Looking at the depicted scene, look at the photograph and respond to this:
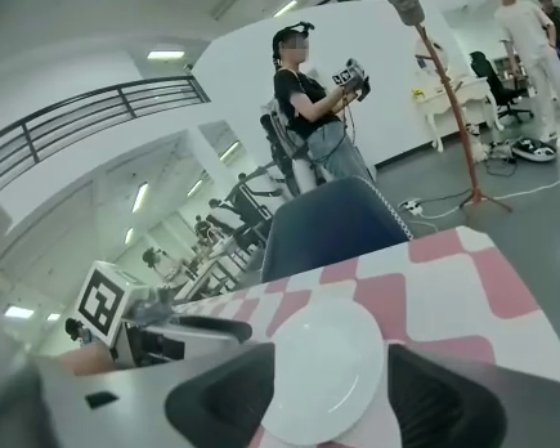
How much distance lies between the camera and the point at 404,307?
0.149 metres

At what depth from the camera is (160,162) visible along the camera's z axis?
3937mm

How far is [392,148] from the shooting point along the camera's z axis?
2.578 meters

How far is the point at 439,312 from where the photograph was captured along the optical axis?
11.9cm

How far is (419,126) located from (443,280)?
3153 millimetres

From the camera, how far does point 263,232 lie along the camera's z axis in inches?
94.62

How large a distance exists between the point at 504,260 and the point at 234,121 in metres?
4.151

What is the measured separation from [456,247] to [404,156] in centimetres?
313.2

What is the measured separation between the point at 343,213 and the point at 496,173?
1.860m

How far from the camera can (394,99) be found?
2240 millimetres

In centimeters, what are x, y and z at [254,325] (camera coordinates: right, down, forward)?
(-4.9, 16.4, 30.1)

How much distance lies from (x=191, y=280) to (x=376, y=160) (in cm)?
326.9

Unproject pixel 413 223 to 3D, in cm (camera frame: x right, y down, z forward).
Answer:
(104.5, -3.0, 130.4)

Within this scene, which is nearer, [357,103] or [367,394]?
[367,394]

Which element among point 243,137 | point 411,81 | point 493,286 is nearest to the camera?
point 493,286

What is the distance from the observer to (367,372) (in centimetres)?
12.2

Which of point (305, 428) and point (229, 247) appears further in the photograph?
point (229, 247)

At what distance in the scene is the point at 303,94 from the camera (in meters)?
0.966

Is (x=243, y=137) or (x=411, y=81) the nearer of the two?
(x=411, y=81)

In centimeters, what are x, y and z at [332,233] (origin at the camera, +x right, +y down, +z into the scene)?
(11.8, 2.1, 42.9)

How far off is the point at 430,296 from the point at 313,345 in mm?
134

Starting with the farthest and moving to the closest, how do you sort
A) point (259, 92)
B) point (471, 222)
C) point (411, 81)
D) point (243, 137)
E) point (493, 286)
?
point (243, 137) > point (259, 92) > point (411, 81) > point (471, 222) > point (493, 286)

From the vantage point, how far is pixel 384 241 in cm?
34.5
